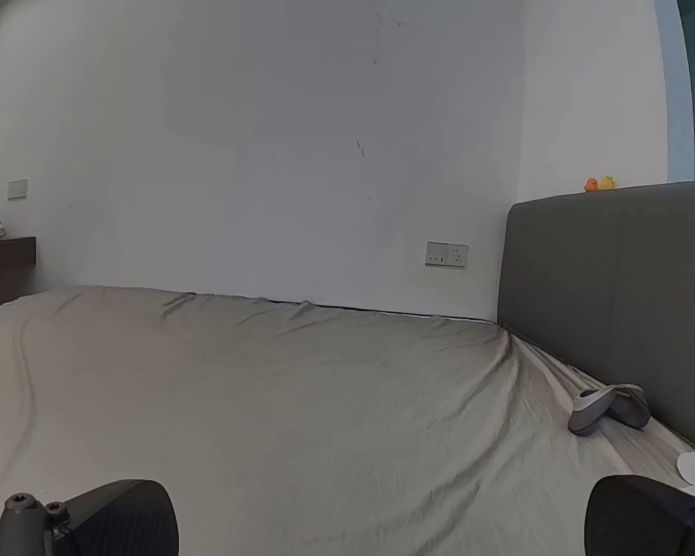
Estimate the real-world distance between pixel <80, 187> and pixel <649, 301>.
A) 2.1 m B) 1.0 m C) 4.3 m
A) 2.1 m
What's the spatial distance between pixel <130, 157> and pixel <477, 264>?
A) 1.6 m B) 1.1 m
A) 1.6 m
How far is pixel <314, 111> from where the picture was taken?
A) 6.6 m B) 3.0 m C) 0.6 m D) 1.4 m
D) 1.4 m
For this image, determine the depth of pixel <634, 379>.
A) 0.6 m B) 0.3 m
A) 0.6 m
How much is the distance from pixel <314, 111> to pixel <298, 16>?
A) 0.7 m B) 0.5 m
B) 0.5 m
Give the range difference of pixel <80, 187> relative to pixel <649, 301>.
A) 0.8 m B) 1.2 m C) 1.6 m D) 2.3 m
A) 0.8 m
